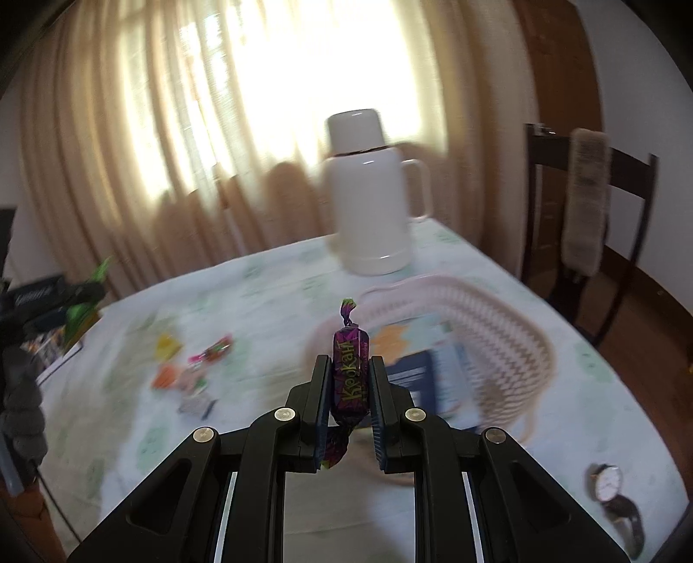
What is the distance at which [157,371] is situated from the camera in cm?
30.5

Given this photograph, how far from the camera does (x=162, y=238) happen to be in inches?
32.71

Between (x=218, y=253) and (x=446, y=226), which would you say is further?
(x=446, y=226)

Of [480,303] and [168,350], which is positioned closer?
[480,303]

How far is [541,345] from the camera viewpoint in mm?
159

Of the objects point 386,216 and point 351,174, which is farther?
point 386,216

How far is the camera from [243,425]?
0.226 m

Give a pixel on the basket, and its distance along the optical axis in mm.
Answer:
(512, 329), 190 mm

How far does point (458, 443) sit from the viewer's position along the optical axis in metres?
0.066

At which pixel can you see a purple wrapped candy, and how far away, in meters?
(350, 373), 0.112 meters

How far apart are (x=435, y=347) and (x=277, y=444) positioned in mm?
153

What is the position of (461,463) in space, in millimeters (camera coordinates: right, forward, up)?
(33, 61, -50)

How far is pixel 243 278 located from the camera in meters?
0.478

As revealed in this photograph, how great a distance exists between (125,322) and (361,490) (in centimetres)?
58.4

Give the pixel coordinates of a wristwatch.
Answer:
(610,485)

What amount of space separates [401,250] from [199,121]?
2.638ft

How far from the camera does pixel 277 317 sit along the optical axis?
36.2cm

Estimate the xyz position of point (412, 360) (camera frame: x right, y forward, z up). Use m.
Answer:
(0.047, 0.187, -0.049)

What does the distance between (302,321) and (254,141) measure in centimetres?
70.0

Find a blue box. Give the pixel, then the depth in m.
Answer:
(415, 376), 0.173 m

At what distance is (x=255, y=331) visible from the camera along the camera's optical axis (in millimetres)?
347
